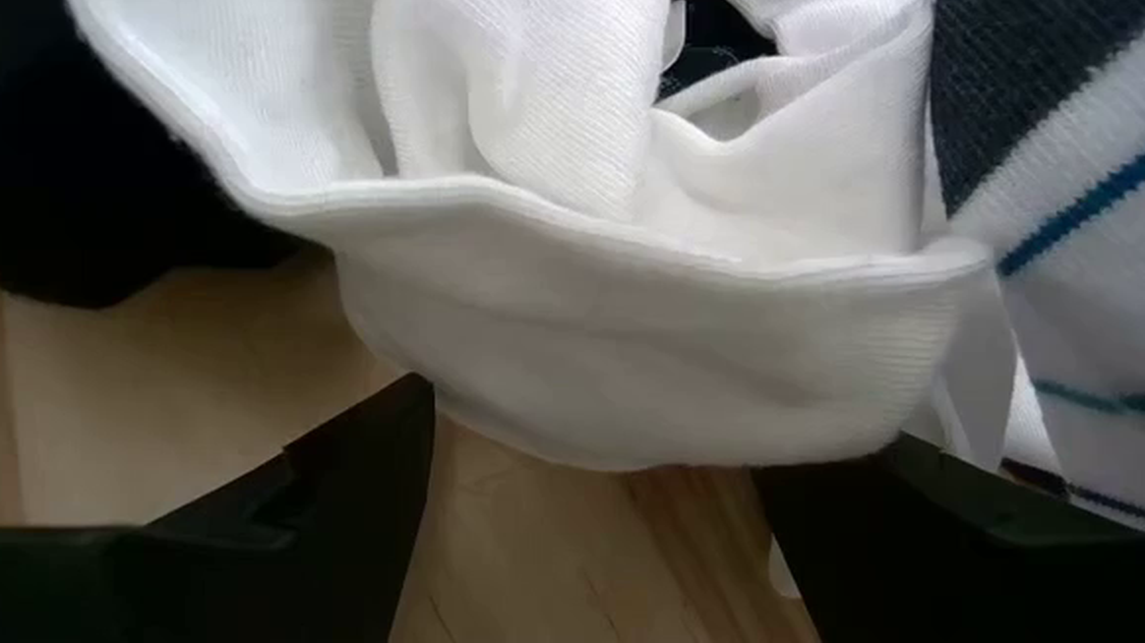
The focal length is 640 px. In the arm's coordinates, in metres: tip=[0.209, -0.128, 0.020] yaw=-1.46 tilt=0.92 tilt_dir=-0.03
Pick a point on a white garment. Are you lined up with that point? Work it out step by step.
White garment: at (660, 290)
Where the gripper would land if it went straight down: (585, 406)
Offset right in the picture: about -0.006 m (as if seen from straight overhead; perspective puts the point's pixel right of the landing spot)
Offset up in the picture: about -0.008 m (as if seen from straight overhead; perspective puts the point's pixel above the landing spot)
Picture right, in the arm's axes = (cos(yaw), sin(yaw)) = (cos(-1.46), sin(-1.46)) = (0.111, -0.994)
Picture up, in the arm's axes = (-sin(yaw), cos(yaw)) = (0.994, 0.111)
Move = offset right * picture right + offset up * picture up = -0.006 * (0.111, -0.994) + (-0.008) * (0.994, 0.111) = (-0.009, 0.005) m
New position = tip + move = (0.209, -0.128) + (-0.009, 0.005) = (0.200, -0.123) m
Distance to move = sqrt((-0.009)^2 + 0.005^2) = 0.010 m
Lined up (within 0.02 m)? 0.010 < 0.02, so yes
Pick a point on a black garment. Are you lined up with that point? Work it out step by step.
Black garment: at (52, 193)
Where the gripper would land if it went straight down: (585, 406)
Offset right in the picture: about -0.080 m
Offset up in the picture: about 0.015 m
Picture right, in the arm's axes = (cos(yaw), sin(yaw)) = (cos(-1.46), sin(-1.46)) = (0.111, -0.994)
Picture up, in the arm's axes = (-sin(yaw), cos(yaw)) = (0.994, 0.111)
Move = offset right * picture right + offset up * picture up = -0.080 * (0.111, -0.994) + 0.015 * (0.994, 0.111) = (0.006, 0.081) m
New position = tip + move = (0.209, -0.128) + (0.006, 0.081) = (0.215, -0.047) m
Distance to move = sqrt(0.006^2 + 0.081^2) = 0.081 m
Lined up (within 0.02 m)? 0.081 >= 0.02, so no
